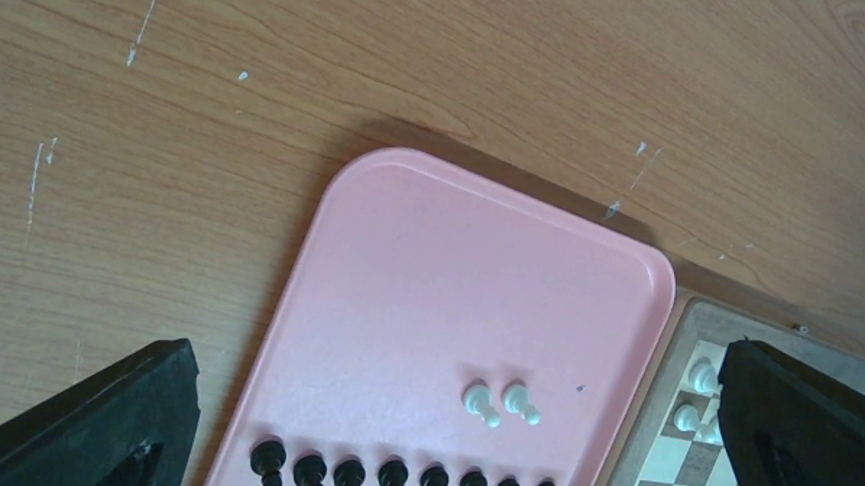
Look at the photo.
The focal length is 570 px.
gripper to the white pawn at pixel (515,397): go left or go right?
right
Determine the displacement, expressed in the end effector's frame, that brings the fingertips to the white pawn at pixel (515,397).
3.2 centimetres right, 17.0 centimetres down, 15.7 centimetres forward
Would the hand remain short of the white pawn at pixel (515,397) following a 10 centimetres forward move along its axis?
yes
